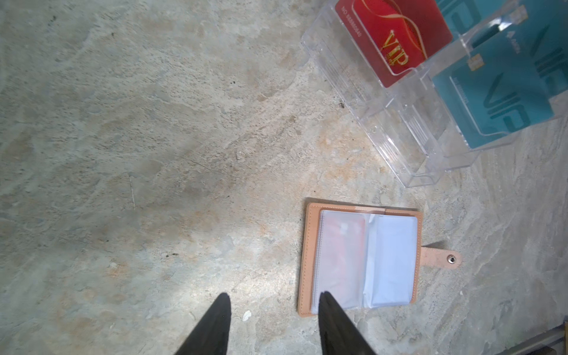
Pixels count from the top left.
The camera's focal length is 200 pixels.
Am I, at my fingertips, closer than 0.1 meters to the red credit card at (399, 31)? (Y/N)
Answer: N
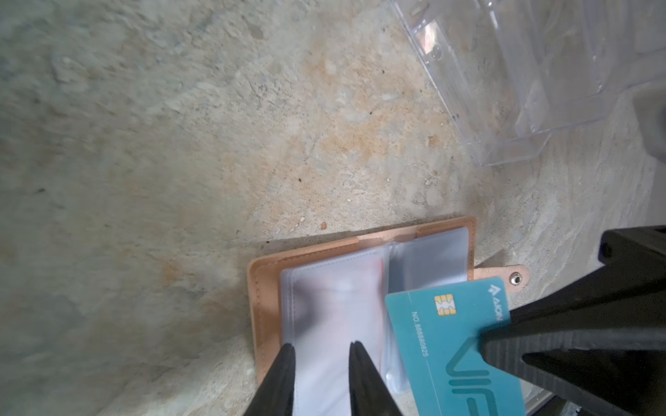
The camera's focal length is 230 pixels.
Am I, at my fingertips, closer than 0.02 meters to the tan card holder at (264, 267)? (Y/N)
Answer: N
